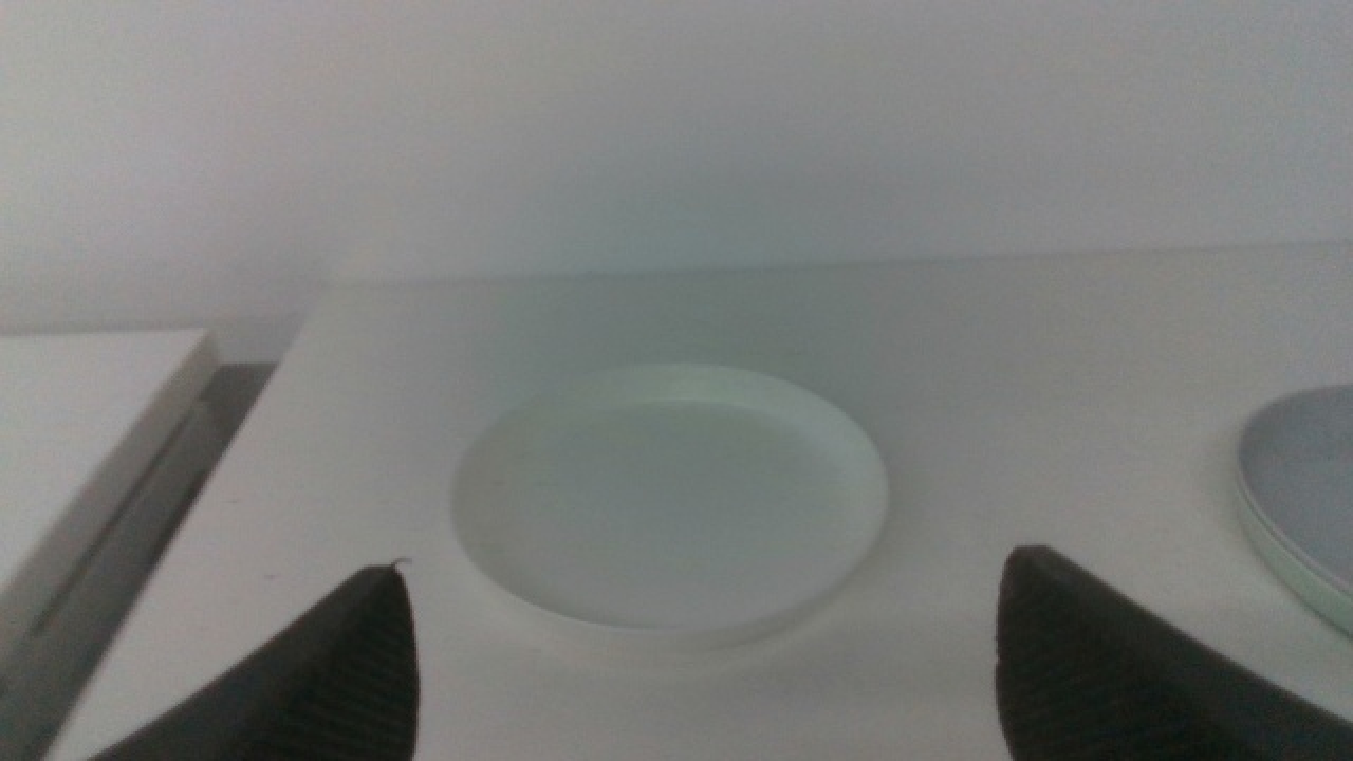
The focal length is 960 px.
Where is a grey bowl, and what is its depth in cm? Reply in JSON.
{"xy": [1307, 480], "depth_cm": 42.4}
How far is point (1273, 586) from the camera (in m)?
0.370
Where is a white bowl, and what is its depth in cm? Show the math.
Location: (673, 502)
Edges: (455, 483), (886, 512)
Span in the image = sqrt((886 - 455)^2 + (512 - 483)^2) = 432 px
Actual span: about 18.9 cm
Distance = focal length * actual span / span in the image = 960 * 18.9 / 432 = 42.0 cm
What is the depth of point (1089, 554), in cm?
38.9
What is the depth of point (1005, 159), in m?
0.613
